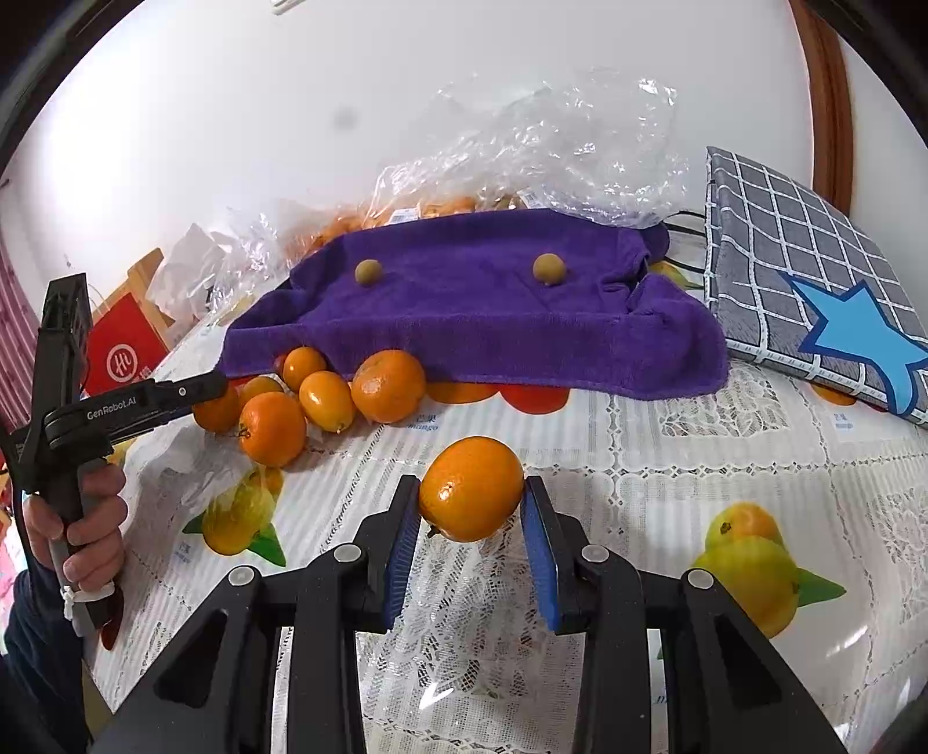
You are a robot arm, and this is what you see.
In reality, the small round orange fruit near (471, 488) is 3.4 centimeters wide.
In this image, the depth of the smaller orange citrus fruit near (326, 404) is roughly 18.3 centimeters.
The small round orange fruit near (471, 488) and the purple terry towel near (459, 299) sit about 19.5 centimeters from each other.
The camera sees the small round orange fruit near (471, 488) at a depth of 10.3 centimeters.
